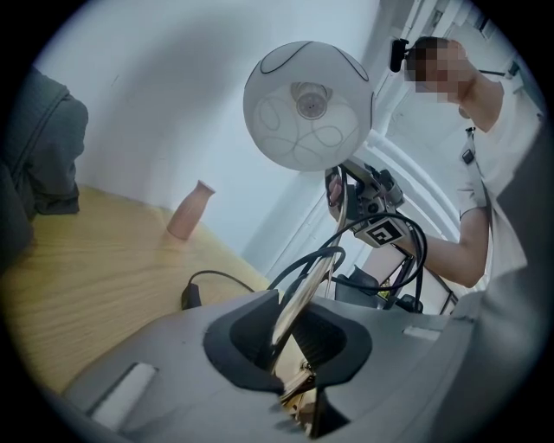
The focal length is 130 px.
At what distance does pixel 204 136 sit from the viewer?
0.947 feet

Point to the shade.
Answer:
(307,105)

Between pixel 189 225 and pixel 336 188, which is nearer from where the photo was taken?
pixel 336 188

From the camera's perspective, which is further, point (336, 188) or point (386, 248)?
point (386, 248)

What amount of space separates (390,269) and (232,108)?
8.294 feet

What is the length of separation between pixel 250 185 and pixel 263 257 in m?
0.73

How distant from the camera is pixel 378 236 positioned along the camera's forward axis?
0.18 meters

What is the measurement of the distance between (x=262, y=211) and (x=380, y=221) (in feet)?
3.35

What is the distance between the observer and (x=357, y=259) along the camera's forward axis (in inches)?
50.33

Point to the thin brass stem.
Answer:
[303, 295]

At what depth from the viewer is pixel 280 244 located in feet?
3.74

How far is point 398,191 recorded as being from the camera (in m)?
0.18

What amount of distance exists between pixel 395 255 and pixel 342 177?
221.7cm

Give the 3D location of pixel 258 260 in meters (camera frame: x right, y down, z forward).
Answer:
(-0.201, 0.366, 1.219)

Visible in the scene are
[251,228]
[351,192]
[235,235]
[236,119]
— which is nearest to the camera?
[351,192]

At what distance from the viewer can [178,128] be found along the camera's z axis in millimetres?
213

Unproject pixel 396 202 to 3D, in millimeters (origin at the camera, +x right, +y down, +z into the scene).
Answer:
(203, -33, 182)

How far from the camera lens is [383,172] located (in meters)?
0.20

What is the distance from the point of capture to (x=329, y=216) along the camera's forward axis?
1.16 m
